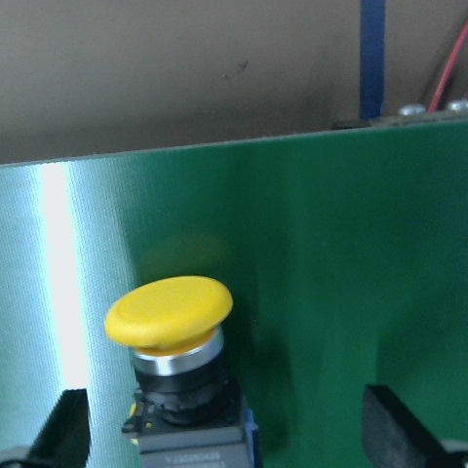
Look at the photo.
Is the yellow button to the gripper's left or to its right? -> Left
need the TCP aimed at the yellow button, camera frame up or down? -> Up
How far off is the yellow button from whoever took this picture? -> 13.2 centimeters
